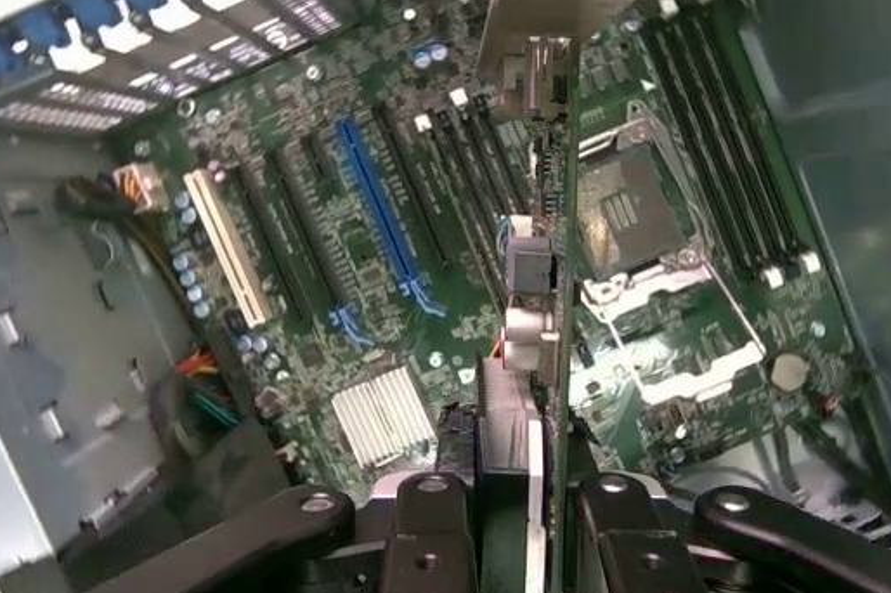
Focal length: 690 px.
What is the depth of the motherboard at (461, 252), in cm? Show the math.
Physical size ≈ 31.0 cm
Edge pixels: (227, 334), (776, 142)
Size in pixels = √((776 − 227)² + (334 − 142)²) = 582 px
Distance from the camera = focal length × physical size ÷ size in pixels = 690 × 31.0 ÷ 582 = 36.8 cm
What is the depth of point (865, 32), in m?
0.242
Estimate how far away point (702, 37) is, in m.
0.353
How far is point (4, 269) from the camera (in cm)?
25.8
